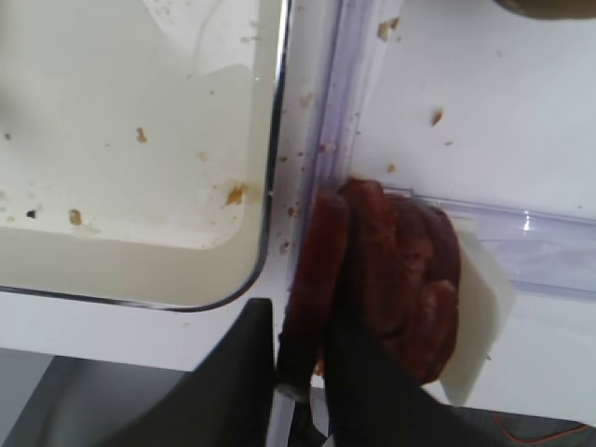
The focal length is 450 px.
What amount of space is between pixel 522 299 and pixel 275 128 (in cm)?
12.8

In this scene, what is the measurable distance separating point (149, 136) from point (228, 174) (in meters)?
0.03

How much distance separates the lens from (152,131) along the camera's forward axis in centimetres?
15.5

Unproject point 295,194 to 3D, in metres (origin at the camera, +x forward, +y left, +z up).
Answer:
(0.167, 0.002, 0.006)

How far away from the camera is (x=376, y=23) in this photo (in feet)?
0.46

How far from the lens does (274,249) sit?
0.589 ft

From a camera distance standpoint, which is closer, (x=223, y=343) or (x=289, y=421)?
(x=223, y=343)

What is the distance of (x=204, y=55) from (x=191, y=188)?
0.05 m

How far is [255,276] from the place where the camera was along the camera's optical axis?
0.504ft

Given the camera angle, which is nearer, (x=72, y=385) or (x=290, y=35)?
(x=290, y=35)

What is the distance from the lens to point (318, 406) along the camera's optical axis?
44.3 cm

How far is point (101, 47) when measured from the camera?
14.2 cm

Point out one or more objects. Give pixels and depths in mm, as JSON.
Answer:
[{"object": "meat patties", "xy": [386, 279], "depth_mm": 115}]

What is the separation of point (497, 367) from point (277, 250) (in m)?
0.12

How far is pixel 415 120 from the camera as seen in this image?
0.501ft

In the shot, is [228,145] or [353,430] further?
[228,145]

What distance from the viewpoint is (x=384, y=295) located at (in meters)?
0.11

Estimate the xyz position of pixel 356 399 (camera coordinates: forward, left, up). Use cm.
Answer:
(7.4, -0.9, -3.1)
